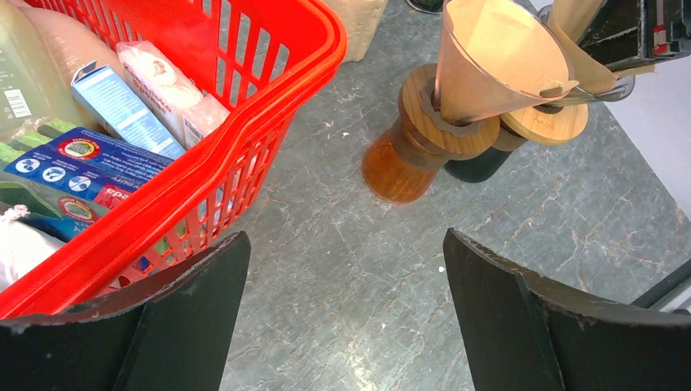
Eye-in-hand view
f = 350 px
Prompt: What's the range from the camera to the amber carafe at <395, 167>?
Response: 15.0 inches.

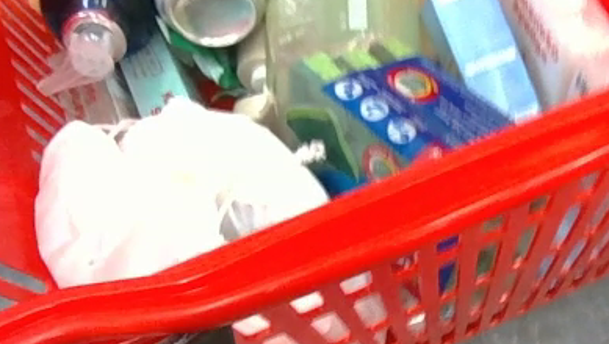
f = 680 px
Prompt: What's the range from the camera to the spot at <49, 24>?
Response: 15.1 inches.

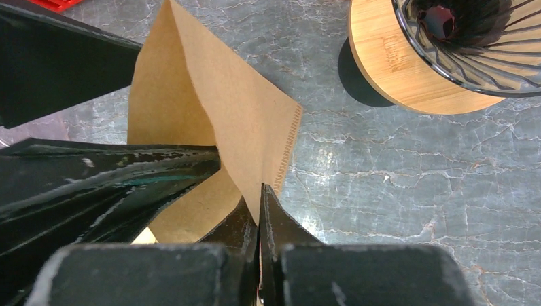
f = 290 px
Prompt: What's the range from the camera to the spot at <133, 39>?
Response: 13.1 inches.

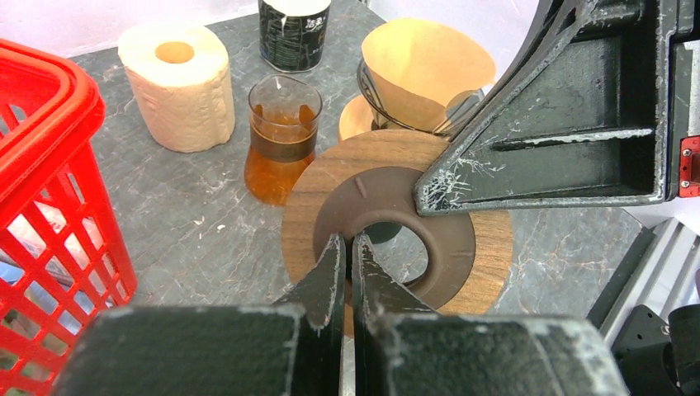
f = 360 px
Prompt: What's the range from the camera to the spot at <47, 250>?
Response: 7.4 inches.

